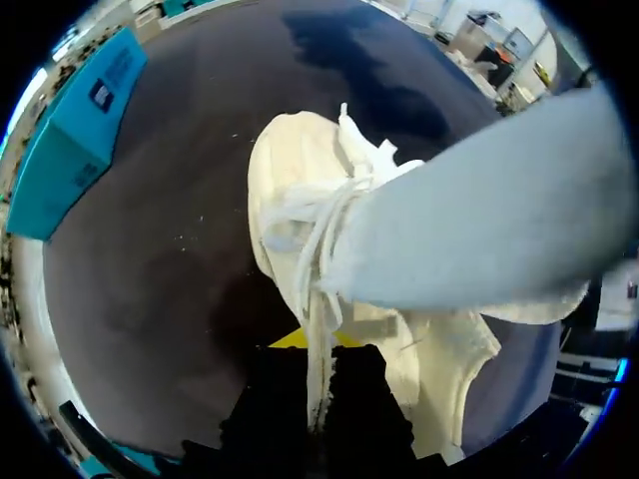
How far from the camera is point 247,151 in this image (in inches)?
7.07

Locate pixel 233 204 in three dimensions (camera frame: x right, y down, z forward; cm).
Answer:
(-7.3, -3.5, 17.1)

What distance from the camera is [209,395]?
0.144 meters

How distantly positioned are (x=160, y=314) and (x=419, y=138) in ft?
1.067

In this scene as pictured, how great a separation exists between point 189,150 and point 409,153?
0.232 m

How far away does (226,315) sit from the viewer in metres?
0.158

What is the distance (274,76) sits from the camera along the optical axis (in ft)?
0.653

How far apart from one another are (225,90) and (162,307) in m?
0.257

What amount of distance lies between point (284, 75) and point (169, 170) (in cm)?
17.8

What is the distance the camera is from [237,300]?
0.160m

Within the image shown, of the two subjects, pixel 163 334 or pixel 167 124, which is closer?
pixel 163 334

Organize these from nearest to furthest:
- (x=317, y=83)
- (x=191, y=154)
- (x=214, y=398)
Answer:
(x=214, y=398) < (x=191, y=154) < (x=317, y=83)

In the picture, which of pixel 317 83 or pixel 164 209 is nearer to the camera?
pixel 164 209

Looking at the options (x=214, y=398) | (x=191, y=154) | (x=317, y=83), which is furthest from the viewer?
(x=317, y=83)

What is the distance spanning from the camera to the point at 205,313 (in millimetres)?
156

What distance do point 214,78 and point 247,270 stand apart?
10.49 inches

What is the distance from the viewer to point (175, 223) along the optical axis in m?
0.165

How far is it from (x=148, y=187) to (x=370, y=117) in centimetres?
25.4

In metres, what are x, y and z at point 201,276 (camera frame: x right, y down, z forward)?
(-0.100, 0.028, 0.161)

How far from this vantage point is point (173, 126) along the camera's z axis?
18.1 centimetres

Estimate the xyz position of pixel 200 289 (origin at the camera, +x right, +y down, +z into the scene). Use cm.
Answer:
(-10.1, 3.9, 15.9)

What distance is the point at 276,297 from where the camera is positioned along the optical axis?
16.3 centimetres
